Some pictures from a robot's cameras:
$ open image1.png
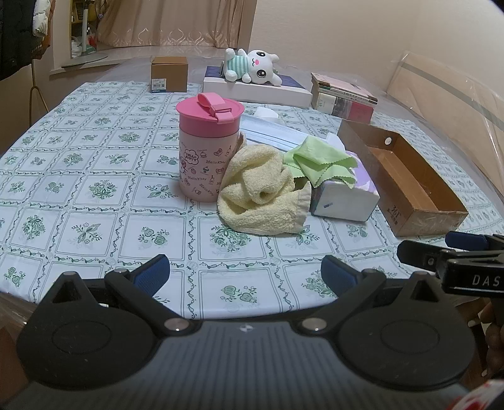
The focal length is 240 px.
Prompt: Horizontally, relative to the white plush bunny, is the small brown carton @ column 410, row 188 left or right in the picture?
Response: Right.

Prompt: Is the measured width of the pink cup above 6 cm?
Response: Yes.

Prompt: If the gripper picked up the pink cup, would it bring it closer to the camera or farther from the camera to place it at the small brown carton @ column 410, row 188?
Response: Farther.

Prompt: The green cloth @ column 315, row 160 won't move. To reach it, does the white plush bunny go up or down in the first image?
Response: Down.

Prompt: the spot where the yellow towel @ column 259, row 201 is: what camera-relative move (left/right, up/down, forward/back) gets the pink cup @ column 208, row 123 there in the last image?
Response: 6.2 cm to the right, then 9.4 cm down, then 3.4 cm forward.

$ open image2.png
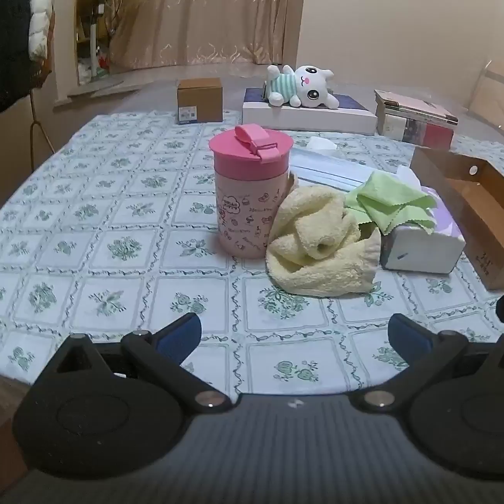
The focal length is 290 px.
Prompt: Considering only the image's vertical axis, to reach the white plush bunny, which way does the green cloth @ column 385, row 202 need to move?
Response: Up.

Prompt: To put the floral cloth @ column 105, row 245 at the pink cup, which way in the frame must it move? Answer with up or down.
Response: Up.

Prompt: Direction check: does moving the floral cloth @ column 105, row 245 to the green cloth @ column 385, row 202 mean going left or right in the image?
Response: Right.

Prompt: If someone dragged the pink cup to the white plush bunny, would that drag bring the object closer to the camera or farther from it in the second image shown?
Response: Farther.

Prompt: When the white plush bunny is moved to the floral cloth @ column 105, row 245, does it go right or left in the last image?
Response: Left.

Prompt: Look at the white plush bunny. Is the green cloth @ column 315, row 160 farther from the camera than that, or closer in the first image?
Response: Closer.

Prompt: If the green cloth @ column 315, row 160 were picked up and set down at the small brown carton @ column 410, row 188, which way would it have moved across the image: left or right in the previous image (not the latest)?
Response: Right.

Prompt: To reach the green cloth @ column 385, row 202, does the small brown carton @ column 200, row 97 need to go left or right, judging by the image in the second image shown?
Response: Right.

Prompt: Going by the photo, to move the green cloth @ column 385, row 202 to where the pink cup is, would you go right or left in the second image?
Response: Left.

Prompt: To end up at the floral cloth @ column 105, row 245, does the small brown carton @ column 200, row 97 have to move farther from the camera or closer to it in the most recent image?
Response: Closer.

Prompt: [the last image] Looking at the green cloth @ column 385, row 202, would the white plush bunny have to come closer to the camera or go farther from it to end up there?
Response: Closer.

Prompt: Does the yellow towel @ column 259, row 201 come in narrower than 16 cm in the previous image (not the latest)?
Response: Yes.

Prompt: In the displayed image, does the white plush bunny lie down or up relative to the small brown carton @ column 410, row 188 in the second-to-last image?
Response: Up.

